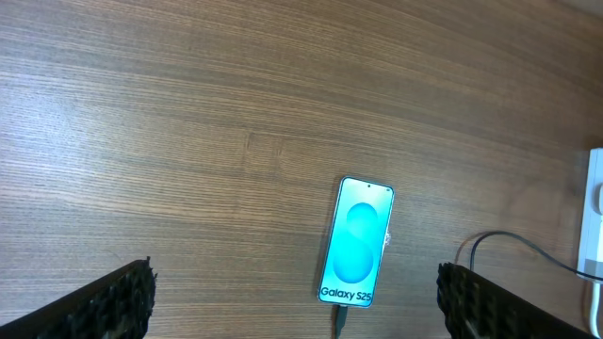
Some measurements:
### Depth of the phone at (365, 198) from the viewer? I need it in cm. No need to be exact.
36 centimetres, roughly.

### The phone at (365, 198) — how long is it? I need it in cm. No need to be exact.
It's about 15 centimetres long.

